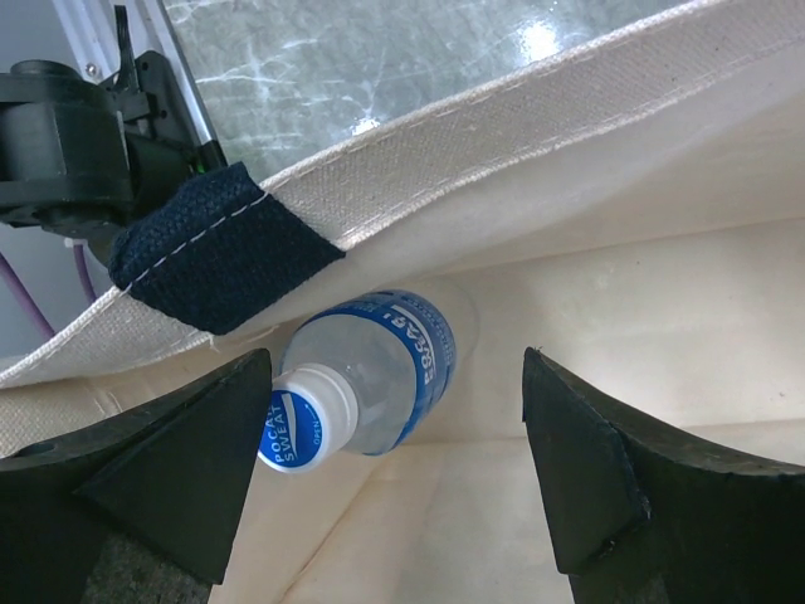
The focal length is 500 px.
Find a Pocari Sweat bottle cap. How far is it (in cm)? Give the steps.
Location: (311, 420)
Edges: (300, 471), (323, 366)
Apparent size = √((323 - 300)² + (471 - 366)²) = 107 px
Actual size ≈ 3.3 cm
Distance = focal length · actual size / apparent size = 500 · 3.3 / 107 = 15.4 cm
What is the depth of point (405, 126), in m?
0.09
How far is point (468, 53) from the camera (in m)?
0.33
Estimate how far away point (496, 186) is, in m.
0.11
